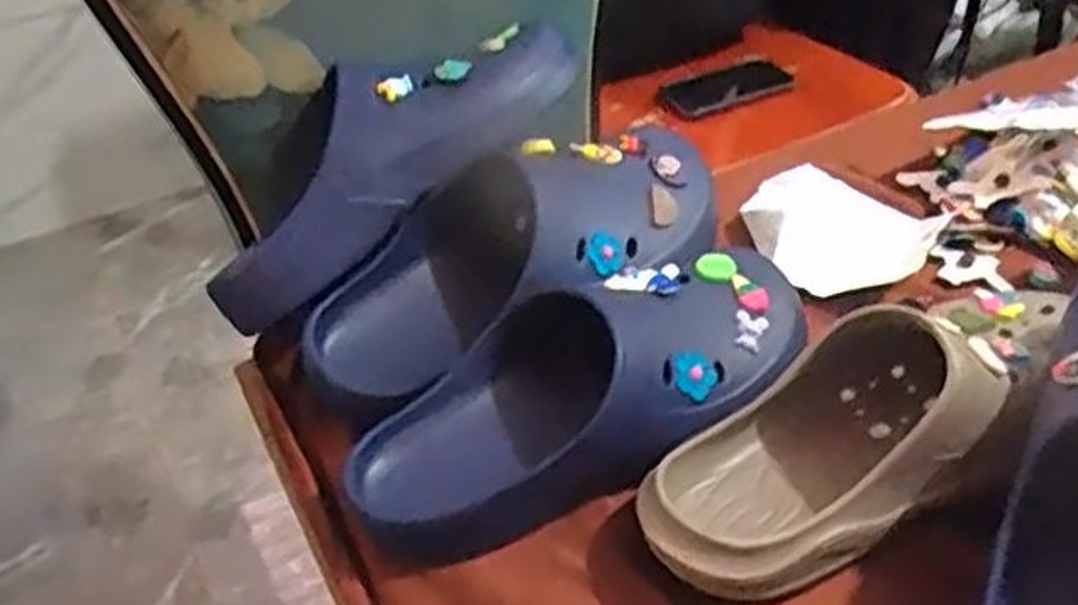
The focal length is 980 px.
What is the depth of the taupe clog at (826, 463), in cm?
51.0
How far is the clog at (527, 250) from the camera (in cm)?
61.1
